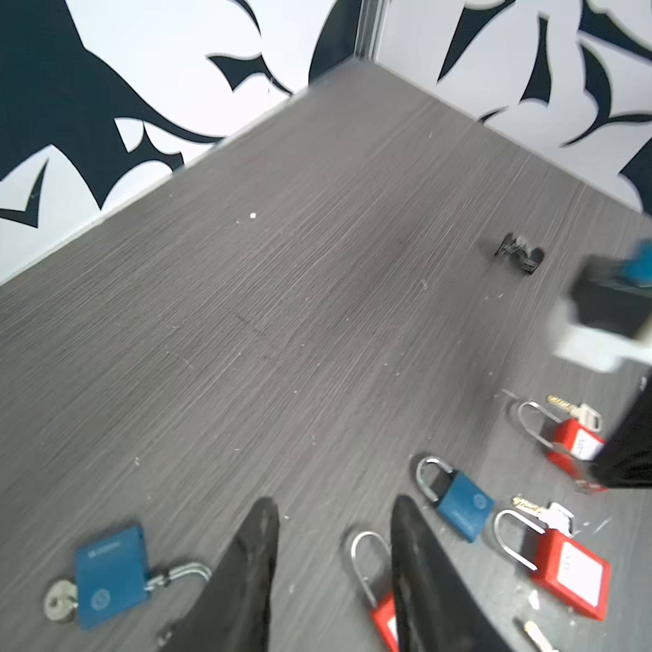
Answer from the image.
**Question:** Suppose the image were accidentally flipped horizontally. Would the blue padlock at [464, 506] then show up to the left or right of the key at [587, 417]?
(a) left
(b) right
**Answer:** (b) right

**Question:** Which direction, right or left, would the blue padlock need to go to end up on the other side of the key at [587, 417] as seen by the camera?
(a) right
(b) left
**Answer:** (a) right

